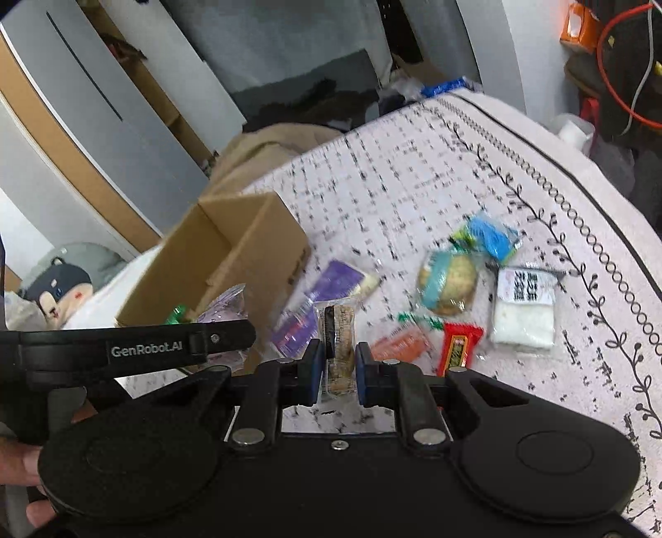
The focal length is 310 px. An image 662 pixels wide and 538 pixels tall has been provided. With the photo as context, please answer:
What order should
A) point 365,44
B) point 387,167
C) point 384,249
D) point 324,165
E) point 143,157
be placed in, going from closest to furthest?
point 384,249
point 387,167
point 324,165
point 143,157
point 365,44

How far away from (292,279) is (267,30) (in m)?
1.87

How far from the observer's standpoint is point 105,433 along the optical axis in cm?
4.4

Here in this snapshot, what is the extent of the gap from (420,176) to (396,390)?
33.9cm

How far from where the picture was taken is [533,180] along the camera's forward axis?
274mm

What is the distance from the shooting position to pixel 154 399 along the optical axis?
6.4 centimetres

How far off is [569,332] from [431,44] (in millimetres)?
1564

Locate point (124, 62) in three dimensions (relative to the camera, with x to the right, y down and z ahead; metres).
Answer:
(-1.233, -1.190, 1.121)

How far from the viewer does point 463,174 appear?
0.34 meters

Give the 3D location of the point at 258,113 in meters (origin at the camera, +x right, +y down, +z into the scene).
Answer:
(-0.504, -0.971, 1.689)

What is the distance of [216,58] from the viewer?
4.849ft

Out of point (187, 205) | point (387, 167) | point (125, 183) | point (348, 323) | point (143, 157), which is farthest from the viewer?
point (187, 205)

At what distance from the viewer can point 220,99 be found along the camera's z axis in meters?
1.59

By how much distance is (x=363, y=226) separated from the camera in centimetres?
35.9

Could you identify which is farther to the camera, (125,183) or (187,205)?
(187,205)

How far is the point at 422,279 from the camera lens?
0.836 ft

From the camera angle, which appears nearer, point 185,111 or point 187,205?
point 187,205

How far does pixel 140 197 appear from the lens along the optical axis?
3.346 feet

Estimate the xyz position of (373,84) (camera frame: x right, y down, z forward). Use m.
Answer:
(0.218, -1.189, 1.705)

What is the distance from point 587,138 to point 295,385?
79.6 cm

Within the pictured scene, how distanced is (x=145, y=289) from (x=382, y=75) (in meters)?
1.99

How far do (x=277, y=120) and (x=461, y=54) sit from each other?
1.01m

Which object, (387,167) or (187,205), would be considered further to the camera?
(187,205)
